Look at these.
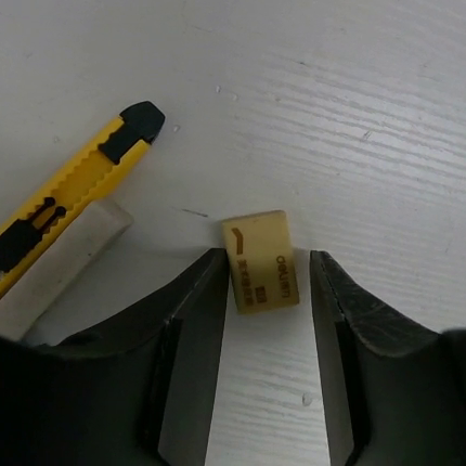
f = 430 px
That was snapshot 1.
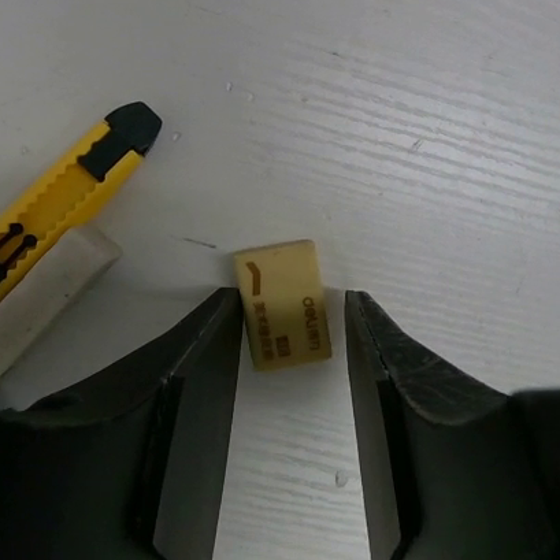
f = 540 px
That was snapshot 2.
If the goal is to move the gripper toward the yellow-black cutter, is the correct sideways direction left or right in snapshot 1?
Left.
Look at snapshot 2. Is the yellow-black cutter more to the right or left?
Left.
